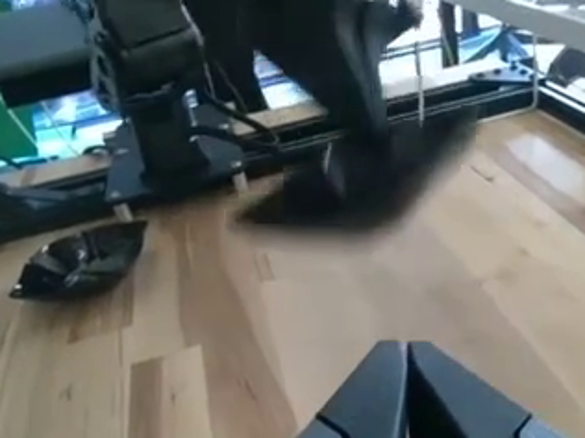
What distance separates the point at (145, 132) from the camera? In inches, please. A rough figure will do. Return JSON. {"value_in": 22}
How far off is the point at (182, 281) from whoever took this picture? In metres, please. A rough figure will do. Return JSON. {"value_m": 0.44}
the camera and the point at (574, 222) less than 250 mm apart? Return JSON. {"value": false}
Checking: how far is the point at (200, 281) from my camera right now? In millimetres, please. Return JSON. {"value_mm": 439}
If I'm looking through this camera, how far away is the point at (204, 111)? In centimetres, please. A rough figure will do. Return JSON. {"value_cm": 60}
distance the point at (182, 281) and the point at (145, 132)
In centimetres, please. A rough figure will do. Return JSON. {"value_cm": 17}
